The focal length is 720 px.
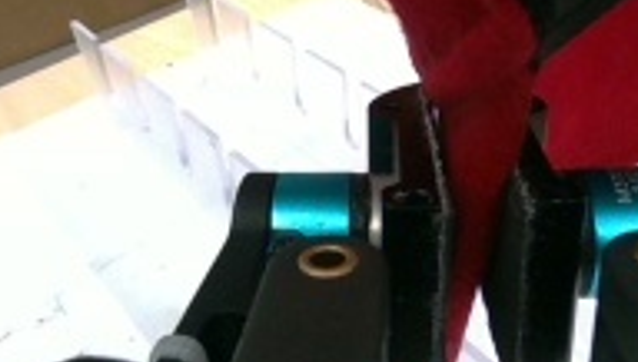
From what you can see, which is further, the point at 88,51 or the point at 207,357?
the point at 88,51

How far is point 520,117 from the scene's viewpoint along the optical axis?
8.4 centimetres

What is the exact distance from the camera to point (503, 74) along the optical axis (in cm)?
7.9

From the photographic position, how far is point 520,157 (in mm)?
88

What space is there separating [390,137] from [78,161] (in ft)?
1.077

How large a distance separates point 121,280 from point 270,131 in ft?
0.375

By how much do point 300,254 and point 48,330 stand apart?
26.9cm

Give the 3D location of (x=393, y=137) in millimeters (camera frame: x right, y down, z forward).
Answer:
(10, -6, 98)

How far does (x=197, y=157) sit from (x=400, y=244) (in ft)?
0.799

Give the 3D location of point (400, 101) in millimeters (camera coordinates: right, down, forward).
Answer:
(13, -12, 110)

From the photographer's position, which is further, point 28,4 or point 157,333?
point 28,4

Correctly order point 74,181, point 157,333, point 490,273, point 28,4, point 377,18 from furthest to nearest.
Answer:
point 28,4 → point 377,18 → point 74,181 → point 157,333 → point 490,273

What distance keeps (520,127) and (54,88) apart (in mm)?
431

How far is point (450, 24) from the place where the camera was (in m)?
0.077

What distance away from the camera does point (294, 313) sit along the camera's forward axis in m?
0.064

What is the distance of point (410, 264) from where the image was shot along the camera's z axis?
0.084 metres

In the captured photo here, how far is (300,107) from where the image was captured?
1.337 feet

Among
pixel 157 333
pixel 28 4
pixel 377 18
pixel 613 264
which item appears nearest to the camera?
pixel 613 264

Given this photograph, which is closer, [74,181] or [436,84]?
[436,84]

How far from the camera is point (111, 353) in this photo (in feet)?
0.978

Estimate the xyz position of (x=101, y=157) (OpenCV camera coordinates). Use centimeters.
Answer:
(-11.5, -1.3, 39.7)

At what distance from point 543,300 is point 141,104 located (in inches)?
11.47

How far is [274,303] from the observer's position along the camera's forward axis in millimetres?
66
